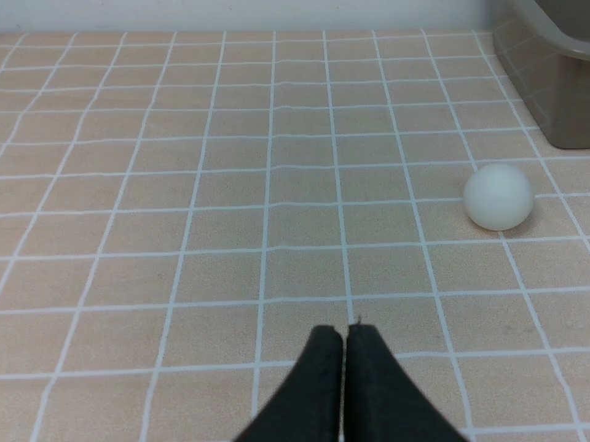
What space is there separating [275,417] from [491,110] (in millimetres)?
375

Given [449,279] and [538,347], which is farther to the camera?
[449,279]

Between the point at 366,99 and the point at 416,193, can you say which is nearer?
the point at 416,193

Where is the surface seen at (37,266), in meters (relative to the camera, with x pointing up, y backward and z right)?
(-0.024, -0.305, -0.136)

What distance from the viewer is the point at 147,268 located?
302 mm

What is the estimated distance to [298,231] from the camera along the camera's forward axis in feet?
1.04

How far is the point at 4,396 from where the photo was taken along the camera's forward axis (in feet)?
0.82

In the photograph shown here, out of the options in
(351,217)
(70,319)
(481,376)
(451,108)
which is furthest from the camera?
(451,108)

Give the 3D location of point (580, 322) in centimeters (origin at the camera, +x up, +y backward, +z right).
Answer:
(-5.1, -26.8, 14.2)

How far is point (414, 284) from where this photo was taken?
0.29 metres

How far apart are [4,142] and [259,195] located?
17.9 centimetres

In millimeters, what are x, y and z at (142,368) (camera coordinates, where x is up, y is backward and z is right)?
(-67, -258, -69)

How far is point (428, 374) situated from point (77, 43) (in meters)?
0.40

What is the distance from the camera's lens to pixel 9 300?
0.948 ft

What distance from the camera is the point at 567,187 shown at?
0.34m

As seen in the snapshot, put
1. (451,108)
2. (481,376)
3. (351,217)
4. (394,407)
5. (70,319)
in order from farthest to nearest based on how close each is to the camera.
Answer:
(451,108)
(351,217)
(70,319)
(481,376)
(394,407)

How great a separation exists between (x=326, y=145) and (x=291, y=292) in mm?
128

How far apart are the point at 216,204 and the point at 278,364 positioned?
0.384 ft

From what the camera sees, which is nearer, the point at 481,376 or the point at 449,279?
the point at 481,376

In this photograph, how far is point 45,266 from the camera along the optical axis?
12.00 inches

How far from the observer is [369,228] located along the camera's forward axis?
0.32m

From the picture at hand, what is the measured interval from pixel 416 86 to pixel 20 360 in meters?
0.32

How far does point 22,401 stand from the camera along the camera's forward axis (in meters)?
0.25
